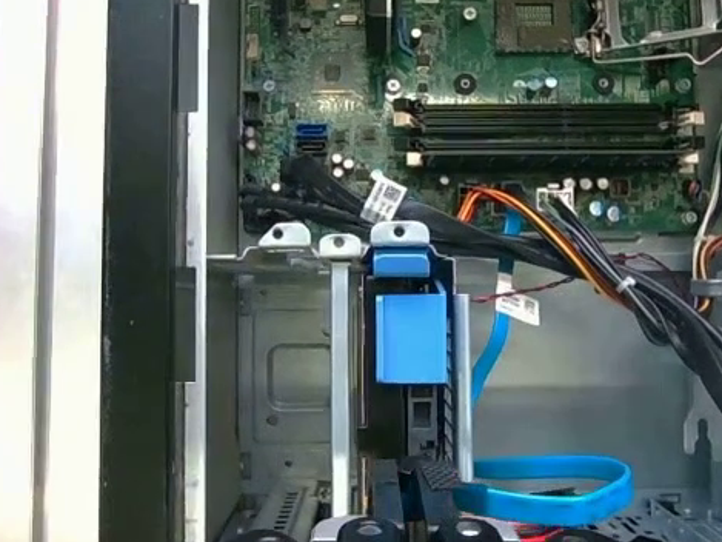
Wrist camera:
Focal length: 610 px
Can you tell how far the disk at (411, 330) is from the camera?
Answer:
180 millimetres
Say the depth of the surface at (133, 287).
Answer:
165 millimetres
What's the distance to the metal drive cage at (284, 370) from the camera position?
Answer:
335 millimetres
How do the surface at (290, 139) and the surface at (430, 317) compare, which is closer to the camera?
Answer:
the surface at (430, 317)
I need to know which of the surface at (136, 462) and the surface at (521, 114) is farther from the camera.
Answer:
the surface at (521, 114)
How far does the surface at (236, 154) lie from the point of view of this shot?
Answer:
311 millimetres
